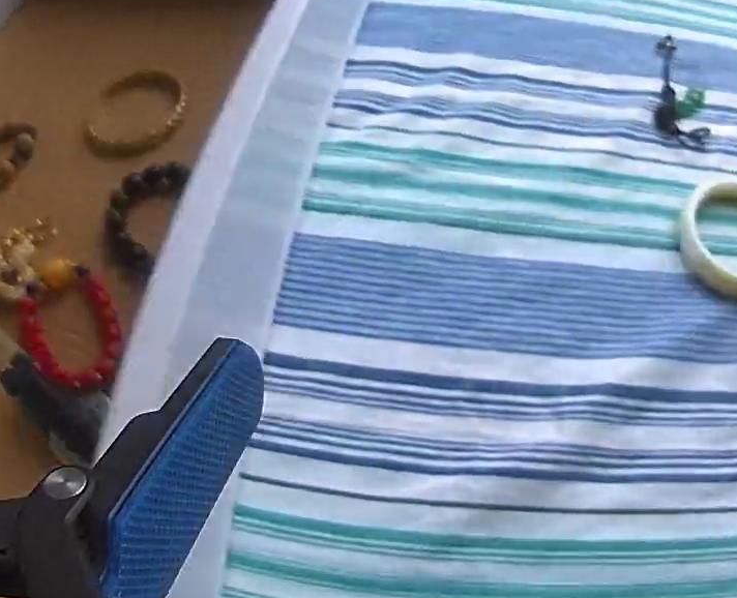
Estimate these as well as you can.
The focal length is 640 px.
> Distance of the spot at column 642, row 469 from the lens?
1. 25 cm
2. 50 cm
1. 25 cm
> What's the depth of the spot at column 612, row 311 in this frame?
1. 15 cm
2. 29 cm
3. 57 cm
2. 29 cm
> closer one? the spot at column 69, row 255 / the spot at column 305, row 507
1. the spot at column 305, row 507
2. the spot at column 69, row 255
1. the spot at column 305, row 507
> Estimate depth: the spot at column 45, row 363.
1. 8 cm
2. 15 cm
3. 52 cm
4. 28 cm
4. 28 cm
